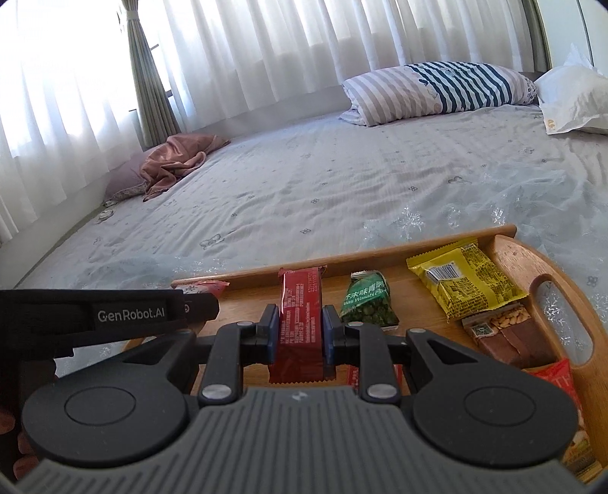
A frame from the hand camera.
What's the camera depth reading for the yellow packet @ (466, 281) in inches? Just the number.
7.8

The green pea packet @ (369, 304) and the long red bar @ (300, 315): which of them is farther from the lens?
green pea packet

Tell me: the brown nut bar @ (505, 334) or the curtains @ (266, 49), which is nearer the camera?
brown nut bar

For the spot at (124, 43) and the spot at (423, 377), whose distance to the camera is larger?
spot at (124, 43)

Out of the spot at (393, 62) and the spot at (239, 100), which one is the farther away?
spot at (239, 100)

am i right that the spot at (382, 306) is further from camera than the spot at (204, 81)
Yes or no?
no

